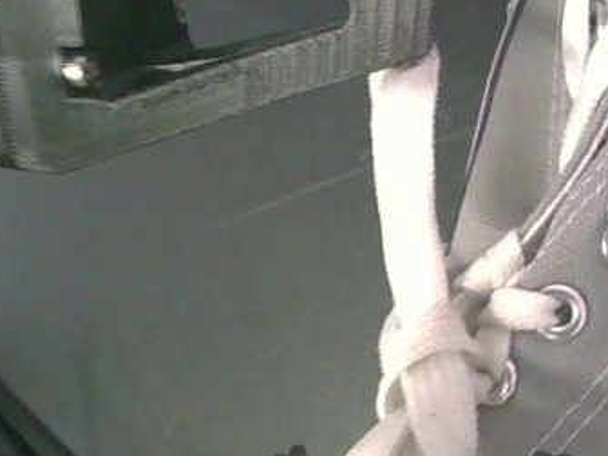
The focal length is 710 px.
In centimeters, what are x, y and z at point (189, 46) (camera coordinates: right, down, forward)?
(-2.6, -4.1, 16.7)

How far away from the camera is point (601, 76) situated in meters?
0.123

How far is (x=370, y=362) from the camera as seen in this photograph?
208mm

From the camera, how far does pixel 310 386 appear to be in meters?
0.223

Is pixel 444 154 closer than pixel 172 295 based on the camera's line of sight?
Yes

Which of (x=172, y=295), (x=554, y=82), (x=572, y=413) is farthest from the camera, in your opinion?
(x=172, y=295)

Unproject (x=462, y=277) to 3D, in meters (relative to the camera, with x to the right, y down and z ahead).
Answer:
(0.028, 0.009, 0.124)

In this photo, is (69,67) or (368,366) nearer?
(69,67)

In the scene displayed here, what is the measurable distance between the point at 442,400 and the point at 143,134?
0.073 meters

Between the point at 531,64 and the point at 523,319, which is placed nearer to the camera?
the point at 523,319

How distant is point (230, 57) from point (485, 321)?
68 mm

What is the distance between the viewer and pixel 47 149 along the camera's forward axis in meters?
0.138

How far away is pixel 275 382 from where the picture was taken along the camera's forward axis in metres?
0.232

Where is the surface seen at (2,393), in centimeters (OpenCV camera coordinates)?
(-13.4, 7.5, 33.5)

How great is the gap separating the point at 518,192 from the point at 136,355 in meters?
0.177

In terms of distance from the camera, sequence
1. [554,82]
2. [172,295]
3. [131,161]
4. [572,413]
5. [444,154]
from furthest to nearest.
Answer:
1. [131,161]
2. [172,295]
3. [444,154]
4. [554,82]
5. [572,413]

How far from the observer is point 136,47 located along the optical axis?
146 mm

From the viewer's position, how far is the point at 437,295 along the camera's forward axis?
12.1 cm

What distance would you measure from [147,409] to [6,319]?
10.5 cm

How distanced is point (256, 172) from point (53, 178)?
122 millimetres

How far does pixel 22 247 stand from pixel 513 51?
0.253 meters

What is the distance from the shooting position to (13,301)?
1.103ft

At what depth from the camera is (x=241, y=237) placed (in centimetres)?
24.8
